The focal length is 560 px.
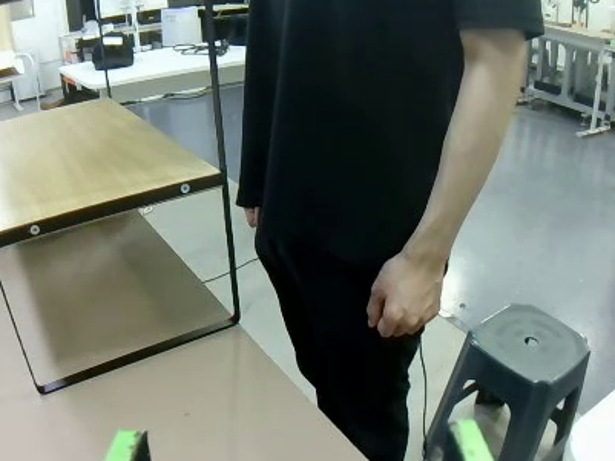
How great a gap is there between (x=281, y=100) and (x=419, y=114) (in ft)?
0.536

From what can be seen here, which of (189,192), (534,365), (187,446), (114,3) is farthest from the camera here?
(114,3)

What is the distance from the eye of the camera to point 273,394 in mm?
452

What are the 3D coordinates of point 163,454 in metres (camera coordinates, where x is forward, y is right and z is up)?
(0.390, -0.110, -0.172)

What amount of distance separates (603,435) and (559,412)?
1.016 m

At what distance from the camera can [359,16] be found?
0.531m

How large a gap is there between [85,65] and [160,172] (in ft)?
6.251

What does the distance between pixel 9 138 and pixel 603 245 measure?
8.221ft

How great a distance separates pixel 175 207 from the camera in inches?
114.95

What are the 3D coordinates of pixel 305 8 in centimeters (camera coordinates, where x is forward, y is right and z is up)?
(56.3, 0.1, 24.0)

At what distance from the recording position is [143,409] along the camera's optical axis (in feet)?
1.424

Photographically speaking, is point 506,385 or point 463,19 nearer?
point 463,19

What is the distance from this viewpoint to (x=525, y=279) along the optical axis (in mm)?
2135

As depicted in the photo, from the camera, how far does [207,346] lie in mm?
509

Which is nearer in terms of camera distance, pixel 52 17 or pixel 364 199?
pixel 364 199

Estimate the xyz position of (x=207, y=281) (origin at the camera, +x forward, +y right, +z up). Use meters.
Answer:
(2.255, -0.413, -0.208)

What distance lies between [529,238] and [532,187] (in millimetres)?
639

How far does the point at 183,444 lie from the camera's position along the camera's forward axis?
1.314 feet

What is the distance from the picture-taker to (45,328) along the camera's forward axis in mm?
532

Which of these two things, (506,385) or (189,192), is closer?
(189,192)

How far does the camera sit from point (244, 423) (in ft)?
1.385

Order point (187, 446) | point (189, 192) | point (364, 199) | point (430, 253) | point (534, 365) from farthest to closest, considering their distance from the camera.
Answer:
point (534, 365) > point (364, 199) > point (430, 253) > point (189, 192) > point (187, 446)

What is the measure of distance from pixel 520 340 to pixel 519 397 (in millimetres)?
133
